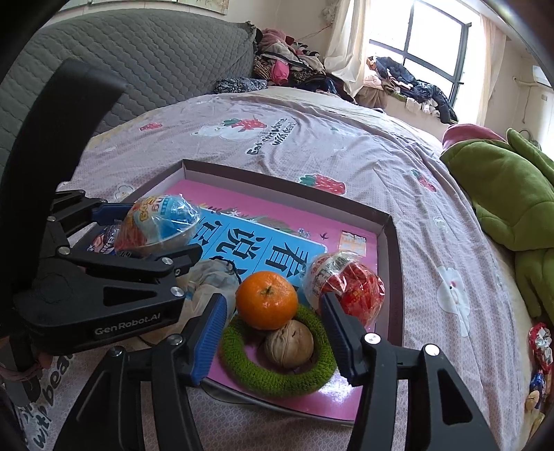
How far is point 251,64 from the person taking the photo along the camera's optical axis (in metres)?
1.22

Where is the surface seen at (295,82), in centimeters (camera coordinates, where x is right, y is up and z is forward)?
(16.5, 130.1, 136.7)

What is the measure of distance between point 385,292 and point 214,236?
0.18m

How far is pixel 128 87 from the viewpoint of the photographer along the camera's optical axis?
0.51 meters

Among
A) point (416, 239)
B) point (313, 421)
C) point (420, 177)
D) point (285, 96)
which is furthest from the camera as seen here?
point (285, 96)

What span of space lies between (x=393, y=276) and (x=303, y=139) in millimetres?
373

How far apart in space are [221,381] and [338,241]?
0.593 ft

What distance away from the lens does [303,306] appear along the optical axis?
15.1cm

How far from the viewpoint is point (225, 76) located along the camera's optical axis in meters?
1.02

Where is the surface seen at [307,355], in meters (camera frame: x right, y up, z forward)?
(0.021, -0.072, 0.121)

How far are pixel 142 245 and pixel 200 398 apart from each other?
11.6 centimetres

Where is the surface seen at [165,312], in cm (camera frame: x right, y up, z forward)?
(-5.3, -3.4, 9.0)

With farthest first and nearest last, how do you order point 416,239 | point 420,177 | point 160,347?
point 420,177 → point 416,239 → point 160,347

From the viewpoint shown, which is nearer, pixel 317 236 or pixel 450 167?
pixel 317 236

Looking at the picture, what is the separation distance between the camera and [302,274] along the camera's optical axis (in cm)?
19.6

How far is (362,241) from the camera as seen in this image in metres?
0.23

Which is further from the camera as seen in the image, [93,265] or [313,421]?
[313,421]

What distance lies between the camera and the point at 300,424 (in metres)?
0.10

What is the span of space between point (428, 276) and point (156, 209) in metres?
0.29

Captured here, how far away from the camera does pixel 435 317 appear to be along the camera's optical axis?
169 millimetres

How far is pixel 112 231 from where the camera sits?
0.17 meters

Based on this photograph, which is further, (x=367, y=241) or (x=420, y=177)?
(x=420, y=177)

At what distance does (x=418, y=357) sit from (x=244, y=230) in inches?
7.75
